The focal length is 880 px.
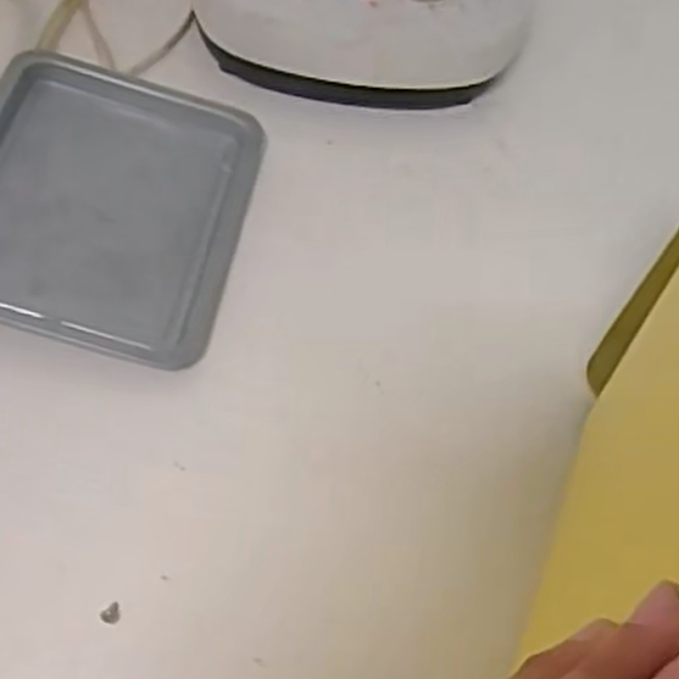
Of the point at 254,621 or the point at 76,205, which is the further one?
the point at 76,205

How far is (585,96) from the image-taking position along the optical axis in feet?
1.740

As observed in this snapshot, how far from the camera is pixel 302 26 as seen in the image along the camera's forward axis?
0.468 meters

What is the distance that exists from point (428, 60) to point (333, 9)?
55 mm

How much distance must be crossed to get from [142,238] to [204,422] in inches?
4.19

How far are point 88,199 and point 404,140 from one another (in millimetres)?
171

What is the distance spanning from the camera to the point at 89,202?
419 millimetres

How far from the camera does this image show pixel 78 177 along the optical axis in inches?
16.71

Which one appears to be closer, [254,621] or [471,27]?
[254,621]

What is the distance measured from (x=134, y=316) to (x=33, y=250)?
0.185 ft

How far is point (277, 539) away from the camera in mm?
335

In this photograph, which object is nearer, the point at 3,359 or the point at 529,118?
the point at 3,359

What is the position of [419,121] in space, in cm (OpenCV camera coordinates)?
(4.1, -11.5, 50.3)

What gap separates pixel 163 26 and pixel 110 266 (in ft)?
0.613

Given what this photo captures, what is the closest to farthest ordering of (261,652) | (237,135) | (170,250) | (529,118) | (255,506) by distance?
(261,652)
(255,506)
(170,250)
(237,135)
(529,118)

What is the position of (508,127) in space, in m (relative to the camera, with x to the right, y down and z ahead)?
(0.088, -0.111, 0.508)

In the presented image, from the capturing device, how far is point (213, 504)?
337 mm

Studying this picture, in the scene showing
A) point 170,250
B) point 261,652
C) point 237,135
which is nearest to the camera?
point 261,652

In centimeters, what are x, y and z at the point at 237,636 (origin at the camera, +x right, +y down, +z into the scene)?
(-3.7, 10.8, 30.7)

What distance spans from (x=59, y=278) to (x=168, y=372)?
0.224 ft

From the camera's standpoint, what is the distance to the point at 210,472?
345mm

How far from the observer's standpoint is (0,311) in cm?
36.6

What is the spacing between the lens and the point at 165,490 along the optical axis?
1.103ft
